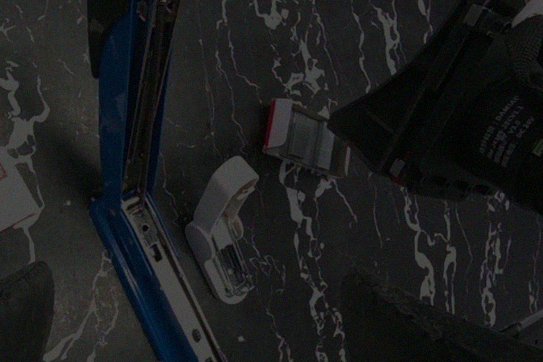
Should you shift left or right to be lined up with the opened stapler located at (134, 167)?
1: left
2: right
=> 1: left
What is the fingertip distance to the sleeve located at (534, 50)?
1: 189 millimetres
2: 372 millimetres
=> 1: 189 millimetres
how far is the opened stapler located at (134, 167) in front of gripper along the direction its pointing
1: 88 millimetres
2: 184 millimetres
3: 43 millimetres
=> 1: 88 millimetres
